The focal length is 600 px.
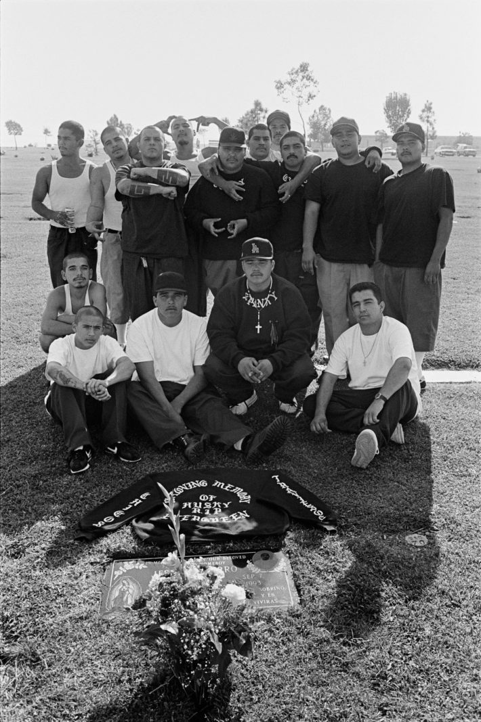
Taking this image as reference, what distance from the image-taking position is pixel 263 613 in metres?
2.95

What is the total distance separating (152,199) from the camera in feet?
18.1

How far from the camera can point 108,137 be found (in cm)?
598

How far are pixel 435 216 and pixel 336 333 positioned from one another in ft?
4.73

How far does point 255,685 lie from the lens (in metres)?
2.57

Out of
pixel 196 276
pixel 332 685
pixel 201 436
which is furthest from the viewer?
pixel 196 276

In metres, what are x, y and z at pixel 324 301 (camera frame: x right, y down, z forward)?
(0.84, -0.60, 5.96)

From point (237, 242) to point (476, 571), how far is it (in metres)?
3.77

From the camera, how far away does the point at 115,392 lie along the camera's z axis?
4785mm

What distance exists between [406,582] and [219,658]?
50.4 inches

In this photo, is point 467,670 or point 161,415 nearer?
point 467,670

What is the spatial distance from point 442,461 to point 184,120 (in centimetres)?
442

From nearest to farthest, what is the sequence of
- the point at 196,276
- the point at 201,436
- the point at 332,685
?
the point at 332,685
the point at 201,436
the point at 196,276

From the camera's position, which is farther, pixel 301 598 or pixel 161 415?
pixel 161 415

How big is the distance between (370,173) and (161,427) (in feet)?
10.0

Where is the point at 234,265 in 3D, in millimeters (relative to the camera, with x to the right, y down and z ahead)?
(-58, -961, 5992)

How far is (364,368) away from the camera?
4.96m

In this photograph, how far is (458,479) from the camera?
423 centimetres

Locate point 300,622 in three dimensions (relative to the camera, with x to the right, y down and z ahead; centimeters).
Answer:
(29, 128, 290)

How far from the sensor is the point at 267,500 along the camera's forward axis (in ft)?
12.6

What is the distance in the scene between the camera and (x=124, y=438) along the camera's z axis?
4.75 meters

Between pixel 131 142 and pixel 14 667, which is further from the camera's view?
pixel 131 142

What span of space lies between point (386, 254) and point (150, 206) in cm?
224
